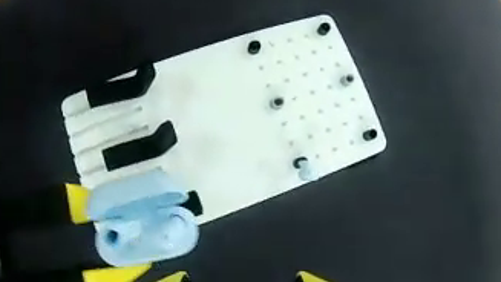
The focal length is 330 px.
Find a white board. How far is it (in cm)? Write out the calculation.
Pixel: (238, 147)
Edge pixels: (193, 51), (249, 204)
Span in the image = √((249 − 193)² + (204 − 51)²) = 163 px
Physical span ≈ 15.6 cm
Depth = focal length × physical span / span in the image = 330 × 15.6 / 163 = 31.6 cm
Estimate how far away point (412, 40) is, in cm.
34.5
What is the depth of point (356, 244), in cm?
30.8
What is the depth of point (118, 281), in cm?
14.8
